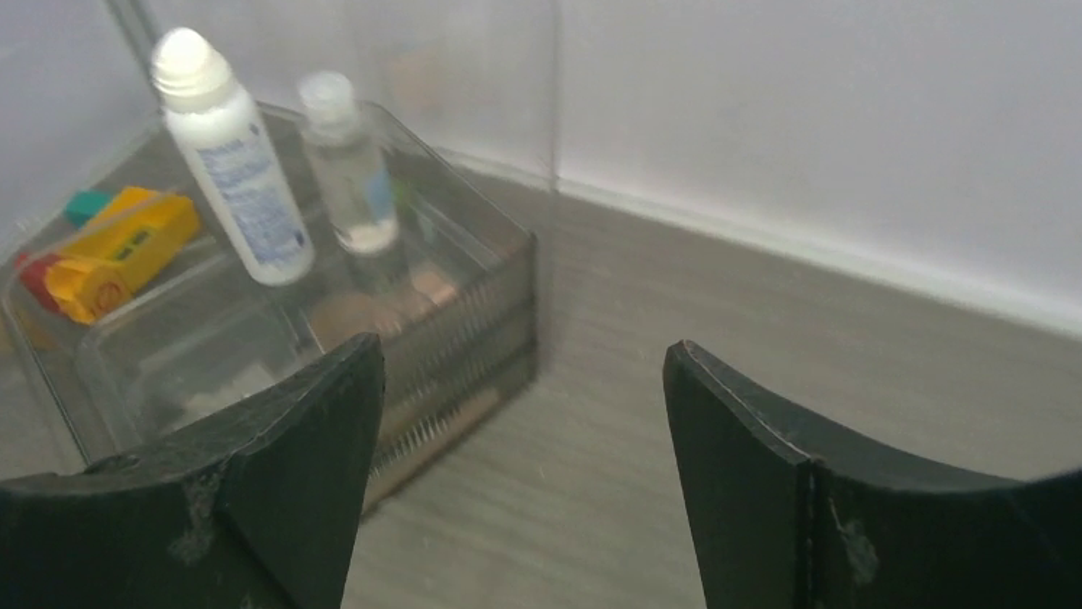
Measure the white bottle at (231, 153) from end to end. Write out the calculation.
Real size ~ 15.8 cm
Edges: (166, 33), (300, 278)
Size in pixels = sqrt((300 - 166)**2 + (278 - 33)**2) = 279 px
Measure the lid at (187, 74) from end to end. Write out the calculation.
Real size ~ 3.3 cm
Edges: (163, 99), (214, 49)
Size in pixels = sqrt((214 - 163)**2 + (99 - 49)**2) = 71 px
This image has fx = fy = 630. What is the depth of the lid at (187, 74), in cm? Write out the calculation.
Distance from the camera = focal length * real size / size in pixels = 630 * 3.3 / 71 = 29.3 cm
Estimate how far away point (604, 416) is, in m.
0.460
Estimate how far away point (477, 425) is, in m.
0.450
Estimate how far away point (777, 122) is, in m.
0.498
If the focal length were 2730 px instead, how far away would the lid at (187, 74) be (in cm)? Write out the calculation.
Distance from the camera = focal length * real size / size in pixels = 2730 * 3.3 / 71 = 126.9 cm
